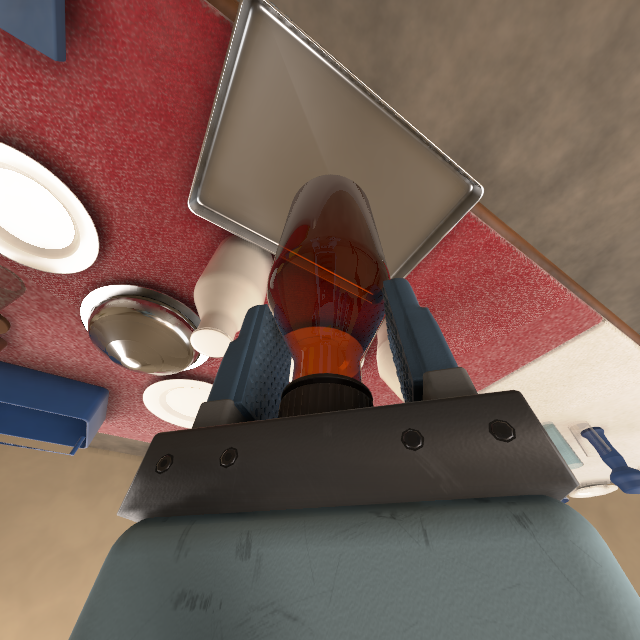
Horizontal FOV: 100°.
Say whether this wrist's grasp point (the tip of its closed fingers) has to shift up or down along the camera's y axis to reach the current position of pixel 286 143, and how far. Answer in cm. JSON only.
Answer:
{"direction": "up", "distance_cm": 25.3}

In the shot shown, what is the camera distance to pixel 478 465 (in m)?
0.051

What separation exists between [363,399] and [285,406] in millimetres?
24

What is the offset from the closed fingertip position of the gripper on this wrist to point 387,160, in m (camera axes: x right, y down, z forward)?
(0.094, -0.237, 0.263)

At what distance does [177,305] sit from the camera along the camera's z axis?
0.563m

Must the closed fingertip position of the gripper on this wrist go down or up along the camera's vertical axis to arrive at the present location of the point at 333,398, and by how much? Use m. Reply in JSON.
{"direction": "down", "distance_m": 0.022}

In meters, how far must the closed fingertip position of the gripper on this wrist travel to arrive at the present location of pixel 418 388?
0.061

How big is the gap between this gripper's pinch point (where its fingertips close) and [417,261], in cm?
39.9

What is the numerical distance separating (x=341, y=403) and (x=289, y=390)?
0.065ft

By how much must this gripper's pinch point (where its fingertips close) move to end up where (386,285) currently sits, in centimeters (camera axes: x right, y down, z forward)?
(2.2, -1.6, -2.0)

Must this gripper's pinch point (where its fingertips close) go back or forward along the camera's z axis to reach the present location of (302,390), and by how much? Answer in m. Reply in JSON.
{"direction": "back", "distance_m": 0.051}

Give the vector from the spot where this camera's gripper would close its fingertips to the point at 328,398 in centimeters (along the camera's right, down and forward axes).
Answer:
(-0.3, 2.1, -5.5)

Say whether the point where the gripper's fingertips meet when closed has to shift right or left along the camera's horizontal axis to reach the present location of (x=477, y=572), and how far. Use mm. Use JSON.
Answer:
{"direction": "right", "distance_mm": 18}

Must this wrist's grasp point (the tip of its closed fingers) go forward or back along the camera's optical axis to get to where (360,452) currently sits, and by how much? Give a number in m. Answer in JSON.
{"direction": "back", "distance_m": 0.073}

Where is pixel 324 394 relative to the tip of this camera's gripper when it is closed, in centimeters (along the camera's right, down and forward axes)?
(-0.4, 2.0, -5.4)

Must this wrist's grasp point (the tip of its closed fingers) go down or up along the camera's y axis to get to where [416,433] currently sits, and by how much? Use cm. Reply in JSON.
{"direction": "down", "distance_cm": 2.3}

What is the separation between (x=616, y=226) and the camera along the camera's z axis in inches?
49.33

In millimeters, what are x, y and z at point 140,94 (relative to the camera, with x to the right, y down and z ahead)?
(-234, -293, 346)

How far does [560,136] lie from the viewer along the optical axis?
1.015m
